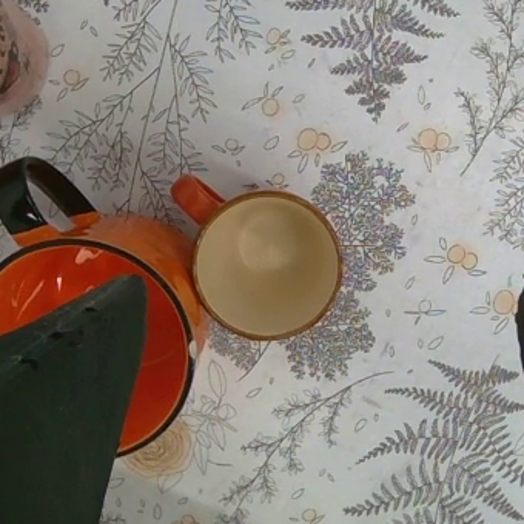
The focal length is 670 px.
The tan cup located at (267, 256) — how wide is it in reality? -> 62 millimetres
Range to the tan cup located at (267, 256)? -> Roughly 284 millimetres from the viewpoint.
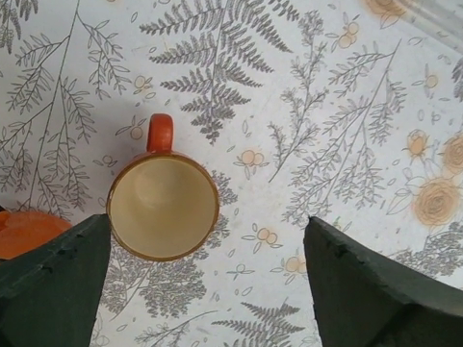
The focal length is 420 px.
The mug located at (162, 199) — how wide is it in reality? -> 61 millimetres
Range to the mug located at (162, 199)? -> Roughly 245 millimetres from the viewpoint.
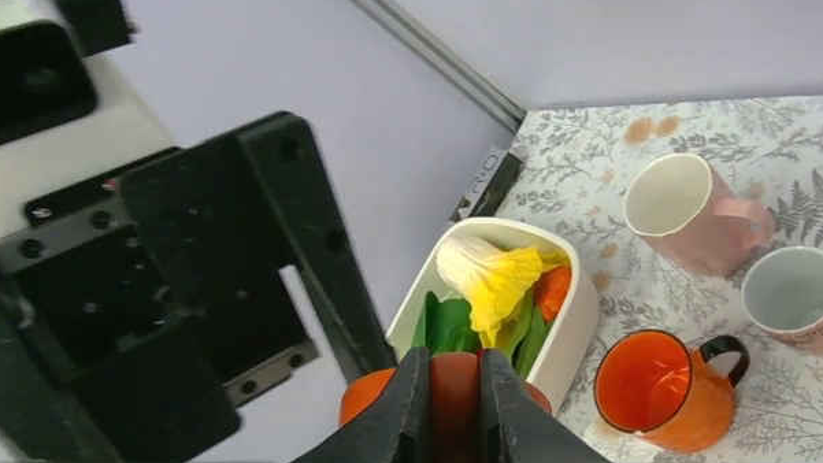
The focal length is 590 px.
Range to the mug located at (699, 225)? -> Roughly 481 millimetres from the viewpoint.
